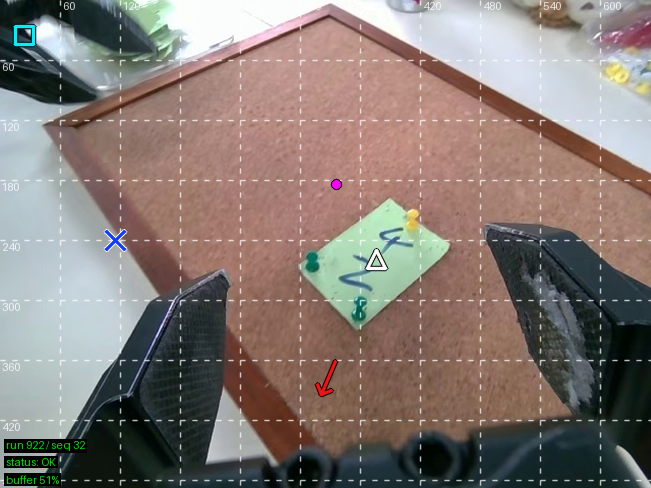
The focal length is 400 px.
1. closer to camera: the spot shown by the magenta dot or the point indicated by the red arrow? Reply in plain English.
The point indicated by the red arrow, by the look of it.
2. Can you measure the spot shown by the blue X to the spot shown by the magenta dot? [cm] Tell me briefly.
approx 14.8 cm
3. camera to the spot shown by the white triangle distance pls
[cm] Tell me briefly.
Around 24.2 cm.
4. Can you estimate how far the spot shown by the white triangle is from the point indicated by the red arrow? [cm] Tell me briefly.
About 8.5 cm.
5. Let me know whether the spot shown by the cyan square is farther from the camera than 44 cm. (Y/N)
N
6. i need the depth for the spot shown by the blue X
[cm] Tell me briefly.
25.5 cm from the camera.
